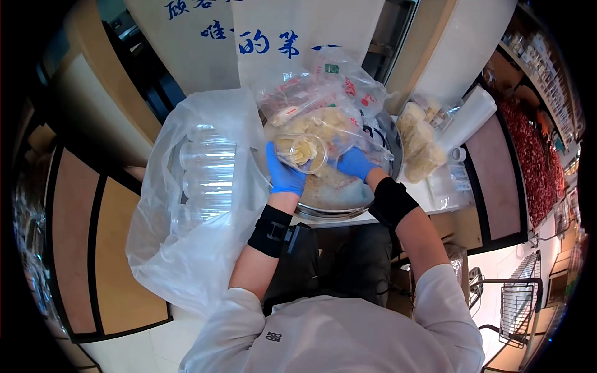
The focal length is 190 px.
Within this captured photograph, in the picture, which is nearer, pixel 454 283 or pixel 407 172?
pixel 454 283

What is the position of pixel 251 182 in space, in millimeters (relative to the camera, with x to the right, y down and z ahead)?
(-124, -6, 454)

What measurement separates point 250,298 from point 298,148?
0.329 metres

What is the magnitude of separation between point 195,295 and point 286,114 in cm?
54.8

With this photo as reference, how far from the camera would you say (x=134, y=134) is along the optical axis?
24.71 inches

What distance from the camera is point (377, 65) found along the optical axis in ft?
2.217

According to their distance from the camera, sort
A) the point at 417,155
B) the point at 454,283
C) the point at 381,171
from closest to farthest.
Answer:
the point at 454,283, the point at 381,171, the point at 417,155

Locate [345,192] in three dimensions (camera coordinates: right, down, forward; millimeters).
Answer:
(121, 21, 525)

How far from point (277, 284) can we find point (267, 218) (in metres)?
0.233

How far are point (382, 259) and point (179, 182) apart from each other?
618 mm

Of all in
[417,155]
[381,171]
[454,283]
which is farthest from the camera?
[417,155]

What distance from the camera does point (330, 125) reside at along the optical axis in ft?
1.727

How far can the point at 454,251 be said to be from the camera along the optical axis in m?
0.539

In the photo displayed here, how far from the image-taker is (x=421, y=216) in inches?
12.11

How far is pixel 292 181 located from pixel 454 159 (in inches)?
26.22

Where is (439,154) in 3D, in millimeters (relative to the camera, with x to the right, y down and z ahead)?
(392, -87, 437)

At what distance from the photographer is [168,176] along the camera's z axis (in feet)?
1.257

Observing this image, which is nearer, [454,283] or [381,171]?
[454,283]

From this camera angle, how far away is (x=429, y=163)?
1.505ft

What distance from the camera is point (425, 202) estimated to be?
1.725ft

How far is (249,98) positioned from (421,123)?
48.5 cm

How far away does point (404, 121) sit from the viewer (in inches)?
20.43

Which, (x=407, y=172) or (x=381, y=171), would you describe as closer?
(x=381, y=171)
